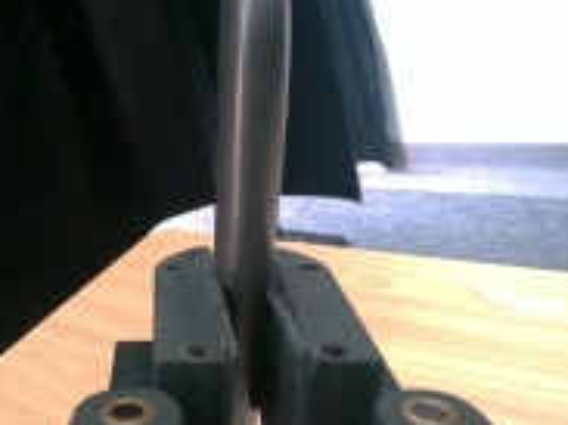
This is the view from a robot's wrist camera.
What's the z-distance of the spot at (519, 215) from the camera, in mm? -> 1714 millimetres
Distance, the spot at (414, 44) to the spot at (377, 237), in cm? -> 53.9 centimetres
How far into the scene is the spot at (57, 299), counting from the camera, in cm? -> 143.7 centimetres
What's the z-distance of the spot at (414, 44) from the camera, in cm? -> 192.2 centimetres
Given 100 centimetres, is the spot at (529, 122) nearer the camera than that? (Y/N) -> N
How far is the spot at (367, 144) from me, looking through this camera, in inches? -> 84.5 inches
